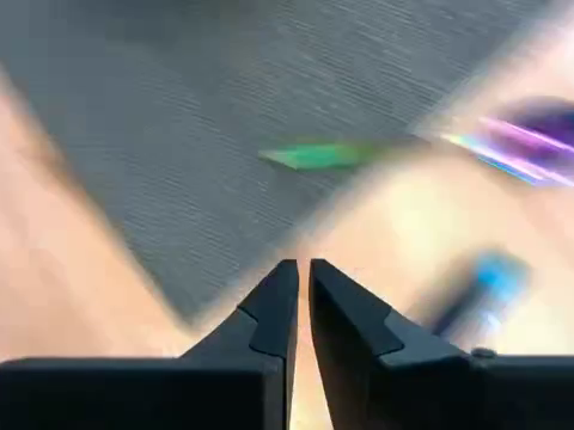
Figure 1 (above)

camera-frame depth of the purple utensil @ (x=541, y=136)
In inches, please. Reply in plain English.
From the lens, the purple utensil @ (x=541, y=136) is about 6.9 inches away.
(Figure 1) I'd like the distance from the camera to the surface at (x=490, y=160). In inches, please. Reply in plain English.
The estimated depth of the surface at (x=490, y=160) from the camera is 7.0 inches.
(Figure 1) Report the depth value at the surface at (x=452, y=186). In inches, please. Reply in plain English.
Along the camera's viewing axis, the surface at (x=452, y=186) is 7.2 inches out.
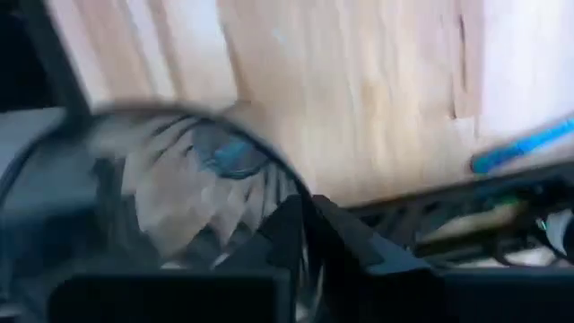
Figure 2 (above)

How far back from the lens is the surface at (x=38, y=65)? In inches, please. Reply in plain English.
From where the picture was taken, the surface at (x=38, y=65) is about 8.1 inches away.
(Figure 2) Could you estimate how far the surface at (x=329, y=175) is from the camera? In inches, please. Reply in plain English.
From where the picture was taken, the surface at (x=329, y=175) is about 9.7 inches away.
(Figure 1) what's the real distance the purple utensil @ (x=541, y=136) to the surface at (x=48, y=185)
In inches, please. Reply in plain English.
Measured point to point, the purple utensil @ (x=541, y=136) and the surface at (x=48, y=185) are 10.3 inches apart.
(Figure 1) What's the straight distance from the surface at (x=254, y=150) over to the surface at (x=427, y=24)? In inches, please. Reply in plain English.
distance from the surface at (x=254, y=150) to the surface at (x=427, y=24) is roughly 4.1 inches
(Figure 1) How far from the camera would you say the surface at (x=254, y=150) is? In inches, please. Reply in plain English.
The picture puts the surface at (x=254, y=150) at a depth of 7.9 inches.
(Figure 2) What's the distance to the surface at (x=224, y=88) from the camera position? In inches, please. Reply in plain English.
In camera coordinates, the surface at (x=224, y=88) has a depth of 8.7 inches.
